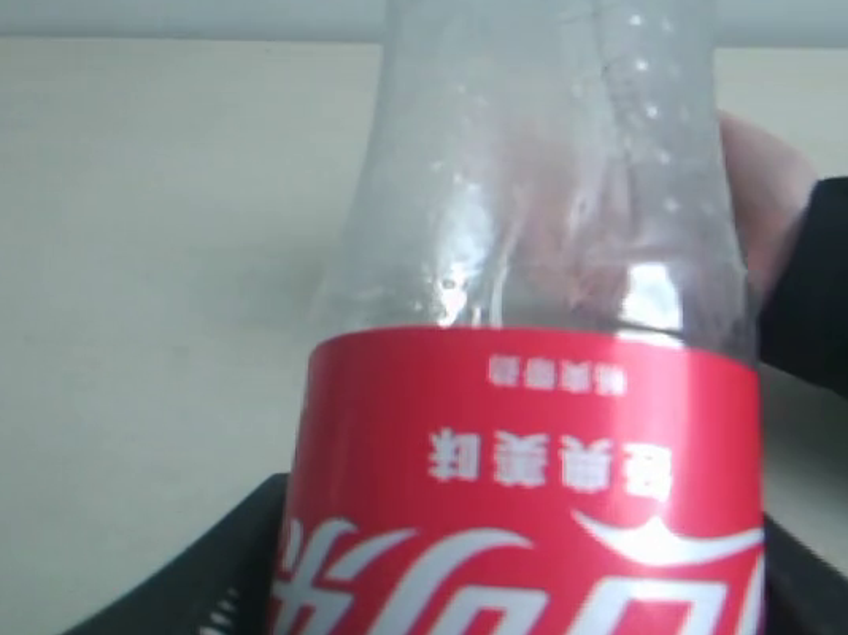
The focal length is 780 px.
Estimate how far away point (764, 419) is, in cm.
38.9
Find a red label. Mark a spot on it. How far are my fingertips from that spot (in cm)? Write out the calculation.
Where the fingertips would meet: pixel (501, 534), depth: about 12.0 cm
Red label: pixel (523, 535), depth: about 7.2 cm
Ahead = object depth - fingertip depth = 7.2 - 12.0 = -4.8 cm
Right of the fingertips: about 0.1 cm
Down from the fingertips: about -1.3 cm
Total distance = sqrt(ahead^2 + right^2 + down^2) = sqrt((-4.8)^2 + 0.1^2 + (-1.3)^2) = 5.0 cm
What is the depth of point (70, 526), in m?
0.398
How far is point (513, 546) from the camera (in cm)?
7.2
